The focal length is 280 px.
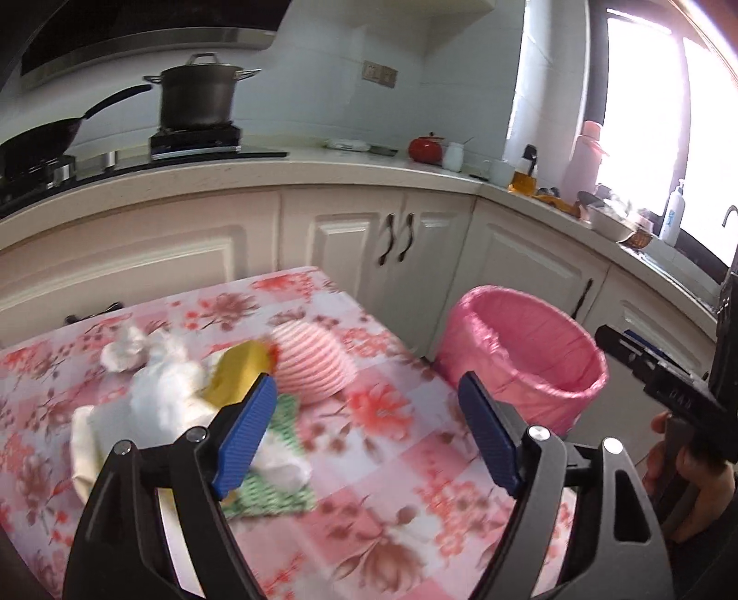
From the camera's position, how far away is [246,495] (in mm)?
180

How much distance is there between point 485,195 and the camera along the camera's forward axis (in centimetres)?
73.4

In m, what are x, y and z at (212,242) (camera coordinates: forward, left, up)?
(0.417, 0.258, 0.103)

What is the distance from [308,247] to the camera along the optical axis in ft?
1.790

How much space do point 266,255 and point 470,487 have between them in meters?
0.478

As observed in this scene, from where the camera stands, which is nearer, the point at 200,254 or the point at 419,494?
the point at 419,494

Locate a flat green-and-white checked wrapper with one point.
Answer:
(272, 489)

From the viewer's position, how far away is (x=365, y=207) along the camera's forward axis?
574 mm

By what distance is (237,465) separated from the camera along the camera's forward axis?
0.243 feet

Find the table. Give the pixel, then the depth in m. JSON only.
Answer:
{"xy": [378, 466], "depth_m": 0.235}

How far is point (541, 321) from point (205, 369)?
1.621 feet

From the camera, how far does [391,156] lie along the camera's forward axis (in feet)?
3.462

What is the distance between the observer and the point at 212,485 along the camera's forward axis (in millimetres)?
57

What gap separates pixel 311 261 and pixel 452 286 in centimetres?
55.5

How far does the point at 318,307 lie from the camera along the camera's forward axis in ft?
1.425

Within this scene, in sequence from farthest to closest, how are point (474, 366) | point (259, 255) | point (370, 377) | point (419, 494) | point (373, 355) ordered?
point (259, 255) > point (373, 355) > point (370, 377) > point (474, 366) > point (419, 494)

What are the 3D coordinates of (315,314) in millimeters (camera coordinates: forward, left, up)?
(418, 77, -16)

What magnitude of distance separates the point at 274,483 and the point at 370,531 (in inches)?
3.75

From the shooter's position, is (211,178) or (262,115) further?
(262,115)

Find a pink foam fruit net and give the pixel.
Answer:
[309,365]
